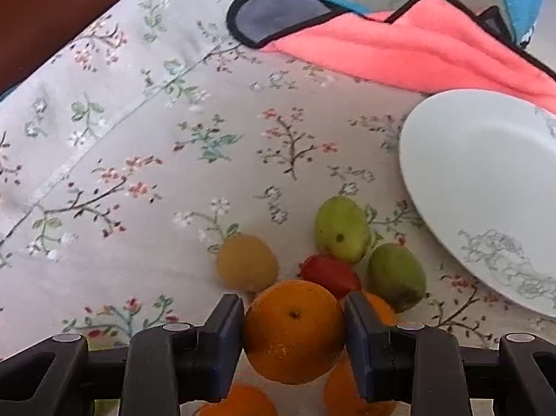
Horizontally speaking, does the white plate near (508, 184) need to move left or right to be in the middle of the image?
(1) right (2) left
2
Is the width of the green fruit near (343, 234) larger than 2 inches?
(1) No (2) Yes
1
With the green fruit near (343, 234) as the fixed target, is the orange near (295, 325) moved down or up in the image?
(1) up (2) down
1
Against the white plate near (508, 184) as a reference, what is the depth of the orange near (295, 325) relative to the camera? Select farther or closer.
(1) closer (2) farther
1
